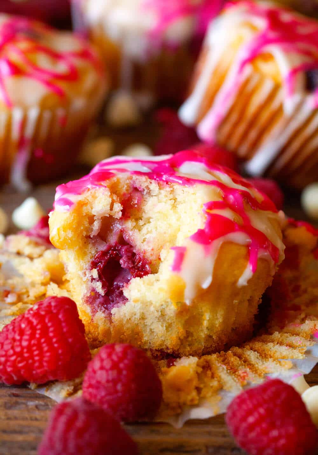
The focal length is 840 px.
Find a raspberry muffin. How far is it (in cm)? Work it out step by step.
Pixel: (166, 252)
Edges: (49, 221), (271, 280)
Span in the image = √((271 − 49)² + (280 − 221)²) = 230 px
Real span ≈ 6.6 cm
Depth = focal length × real span ÷ span in the image = 840 × 6.6 ÷ 230 = 24.1 cm
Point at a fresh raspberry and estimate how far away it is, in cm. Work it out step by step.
Pixel: (124, 383)
Edges: (94, 357), (156, 411)
Span in the image = √((156 − 94)² + (411 − 357)²) = 82 px
Real span ≈ 2.1 cm
Depth = focal length × real span ÷ span in the image = 840 × 2.1 ÷ 82 = 21.5 cm
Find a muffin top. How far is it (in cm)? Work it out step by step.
Pixel: (212, 212)
Edges: (57, 187), (279, 238)
Span in the image = √((279 − 57)² + (238 − 187)²) = 228 px
Real span ≈ 6.5 cm
Depth = focal length × real span ÷ span in the image = 840 × 6.5 ÷ 228 = 23.9 cm
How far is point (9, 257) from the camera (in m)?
0.267
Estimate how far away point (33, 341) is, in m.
0.219
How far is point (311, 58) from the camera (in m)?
0.325
